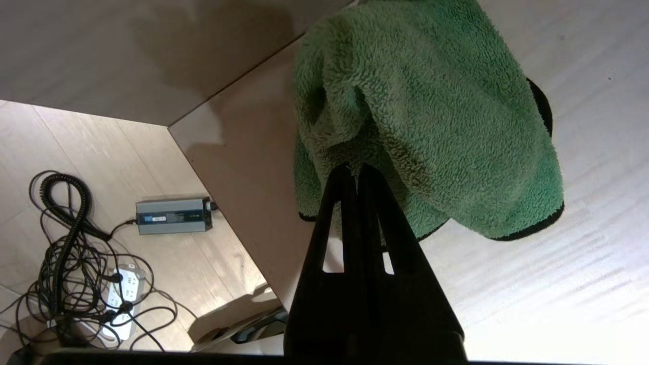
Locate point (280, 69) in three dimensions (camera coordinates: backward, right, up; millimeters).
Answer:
(-207, -29, 74)

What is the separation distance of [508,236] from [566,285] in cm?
7.5

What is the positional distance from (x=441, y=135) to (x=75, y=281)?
1.009 meters

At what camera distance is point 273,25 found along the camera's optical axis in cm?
17.3

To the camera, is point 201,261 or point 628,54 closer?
point 628,54

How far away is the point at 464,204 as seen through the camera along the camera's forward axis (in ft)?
0.489

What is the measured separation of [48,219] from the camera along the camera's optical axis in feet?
2.751

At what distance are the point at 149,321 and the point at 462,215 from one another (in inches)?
37.27

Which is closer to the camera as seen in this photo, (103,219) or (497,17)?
(497,17)

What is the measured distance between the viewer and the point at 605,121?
203 mm

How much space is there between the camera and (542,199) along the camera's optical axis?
0.169 meters

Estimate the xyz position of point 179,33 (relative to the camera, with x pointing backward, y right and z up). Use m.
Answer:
(-0.138, -0.062, 0.065)

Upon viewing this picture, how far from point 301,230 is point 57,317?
3.146 ft

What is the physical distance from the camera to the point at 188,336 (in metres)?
0.880

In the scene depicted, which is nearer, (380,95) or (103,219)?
(380,95)

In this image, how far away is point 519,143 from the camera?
0.485 feet

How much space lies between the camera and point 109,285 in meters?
0.820
